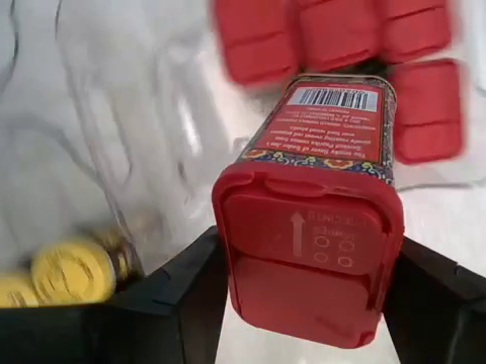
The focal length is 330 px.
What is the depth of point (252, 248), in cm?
9.1
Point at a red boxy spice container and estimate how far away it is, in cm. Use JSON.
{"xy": [309, 207], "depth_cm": 7.8}
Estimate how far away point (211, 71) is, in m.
0.296
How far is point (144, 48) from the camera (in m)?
0.294
